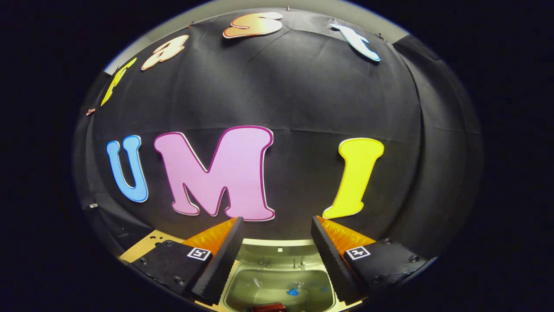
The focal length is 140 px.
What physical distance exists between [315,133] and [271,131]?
101 mm

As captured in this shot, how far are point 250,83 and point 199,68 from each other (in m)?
0.170

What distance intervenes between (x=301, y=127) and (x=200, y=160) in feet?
0.854

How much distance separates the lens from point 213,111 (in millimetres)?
284

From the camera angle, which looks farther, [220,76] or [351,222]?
[351,222]

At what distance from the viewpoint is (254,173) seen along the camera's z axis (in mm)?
324

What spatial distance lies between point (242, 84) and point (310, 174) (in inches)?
11.67

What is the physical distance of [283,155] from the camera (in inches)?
12.49

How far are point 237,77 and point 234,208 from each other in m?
0.384

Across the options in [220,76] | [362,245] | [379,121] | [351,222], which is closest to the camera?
[362,245]

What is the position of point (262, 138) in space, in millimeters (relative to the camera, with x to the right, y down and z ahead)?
(-32, -52, 303)

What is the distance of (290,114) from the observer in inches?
11.58

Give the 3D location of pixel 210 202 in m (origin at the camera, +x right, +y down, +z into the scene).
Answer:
(-0.188, 0.135, 0.345)

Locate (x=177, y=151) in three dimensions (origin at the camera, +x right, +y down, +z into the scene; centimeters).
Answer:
(-26.0, -2.5, 29.7)

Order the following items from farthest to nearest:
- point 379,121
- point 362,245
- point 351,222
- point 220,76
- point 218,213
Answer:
point 351,222
point 218,213
point 379,121
point 220,76
point 362,245

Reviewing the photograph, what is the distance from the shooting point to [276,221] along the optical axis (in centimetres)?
37.4

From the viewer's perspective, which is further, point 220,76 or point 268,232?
point 268,232

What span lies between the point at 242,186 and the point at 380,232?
2.174 feet

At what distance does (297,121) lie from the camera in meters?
0.299

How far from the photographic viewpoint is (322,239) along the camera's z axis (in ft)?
0.325

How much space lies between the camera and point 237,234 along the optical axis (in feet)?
0.382

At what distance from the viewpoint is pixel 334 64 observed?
26.5 cm

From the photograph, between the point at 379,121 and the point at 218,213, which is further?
the point at 218,213
